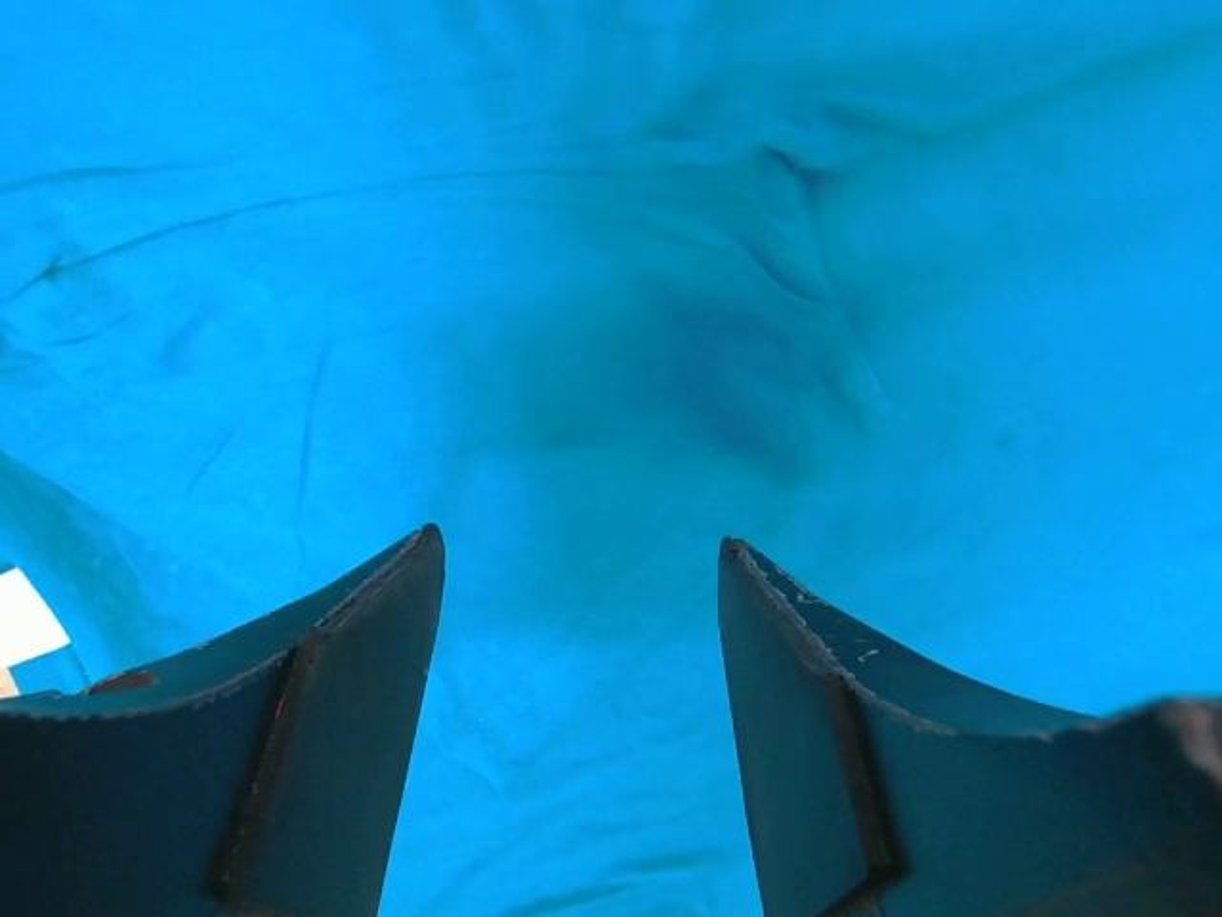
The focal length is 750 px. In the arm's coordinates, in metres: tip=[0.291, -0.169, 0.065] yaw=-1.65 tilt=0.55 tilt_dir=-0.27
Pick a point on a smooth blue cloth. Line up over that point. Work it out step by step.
Smooth blue cloth: pixel (600, 287)
Going straight down, the gripper lands at: (565, 465)
Error right in the image ≈ 0.009 m
Error up in the image ≈ 0.047 m
Image right, in the arm's axes = (cos(yaw), sin(yaw)) = (cos(-1.65), sin(-1.65)) = (-0.079, -0.997)
Image up, in the arm's axes = (-sin(yaw), cos(yaw)) = (0.997, -0.079)
Move = error right × image right + error up × image up = 0.009 × (-0.079, -0.997) + 0.047 × (0.997, -0.079) = (0.046, -0.013) m
Target = tip + move = (0.291, -0.169) + (0.046, -0.013) = (0.337, -0.182) m
Distance to move = √(0.046² + (-0.013)²) = 0.048 m
Lined up already (within 0.02 m)? 0.048 ≥ 0.02, so no
